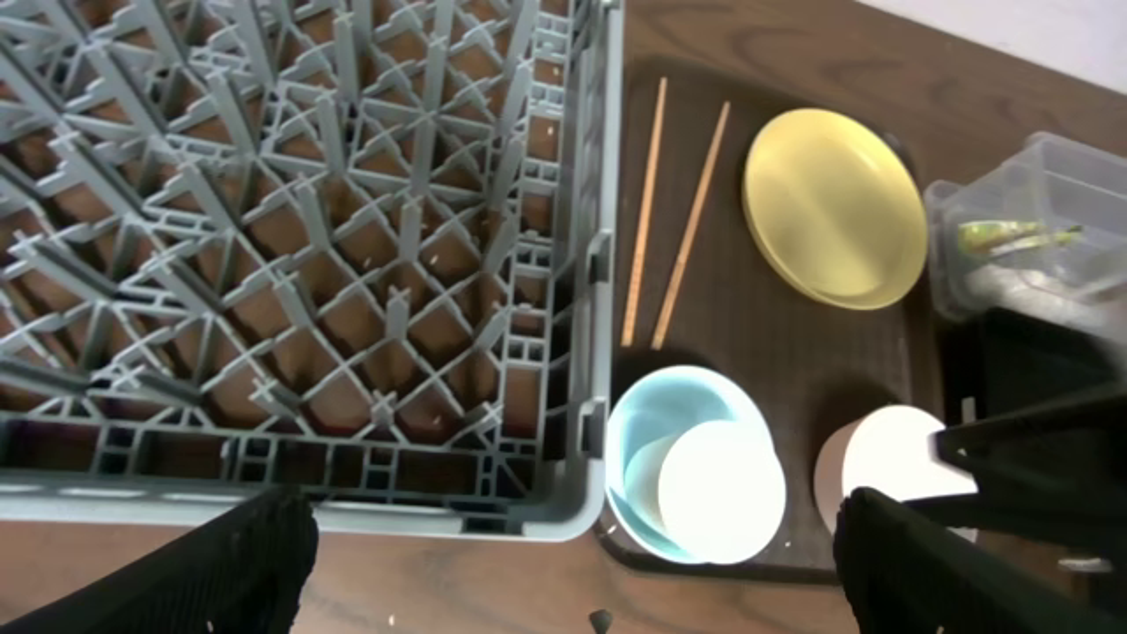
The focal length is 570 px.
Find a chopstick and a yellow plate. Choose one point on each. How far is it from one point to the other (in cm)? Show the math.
Chopstick: pixel (717, 134), depth ≈ 48.8 cm
Yellow plate: pixel (832, 196), depth ≈ 50.4 cm
Gap across the image ≈ 11.7 cm
Depth gap = 50.4 - 48.8 = 1.6 cm
Distance = √(gap across the image² + depth gap²) = √(11.7² + 1.6²) = 11.8 cm
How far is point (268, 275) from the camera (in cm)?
34.1
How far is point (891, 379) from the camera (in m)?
0.48
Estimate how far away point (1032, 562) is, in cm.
46.7
